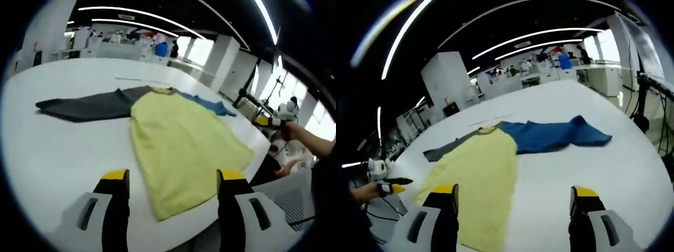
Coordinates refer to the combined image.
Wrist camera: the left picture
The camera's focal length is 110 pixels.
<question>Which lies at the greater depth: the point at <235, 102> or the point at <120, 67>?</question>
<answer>the point at <235, 102></answer>
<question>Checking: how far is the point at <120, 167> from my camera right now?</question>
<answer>0.155 metres</answer>
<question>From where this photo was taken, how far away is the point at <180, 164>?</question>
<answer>0.201 metres</answer>
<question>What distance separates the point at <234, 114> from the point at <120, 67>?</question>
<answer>0.732 metres</answer>
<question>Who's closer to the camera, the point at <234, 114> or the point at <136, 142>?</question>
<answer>the point at <136, 142></answer>
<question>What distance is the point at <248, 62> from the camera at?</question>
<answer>3.448 metres</answer>
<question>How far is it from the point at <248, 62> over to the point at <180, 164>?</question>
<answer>5.300 metres</answer>
